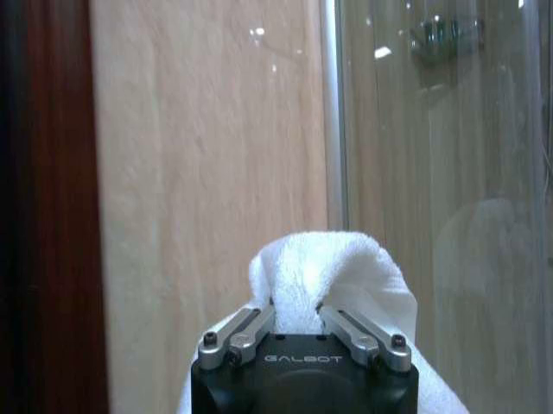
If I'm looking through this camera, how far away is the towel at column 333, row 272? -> Around 19.7 centimetres.
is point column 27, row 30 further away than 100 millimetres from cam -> Yes
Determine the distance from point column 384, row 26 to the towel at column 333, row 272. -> I'd say 58.4 centimetres.
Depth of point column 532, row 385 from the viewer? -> 46.2 centimetres from the camera.
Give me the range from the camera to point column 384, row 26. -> 62.4 centimetres.
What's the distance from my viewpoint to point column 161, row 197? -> Depth: 39.0 centimetres.
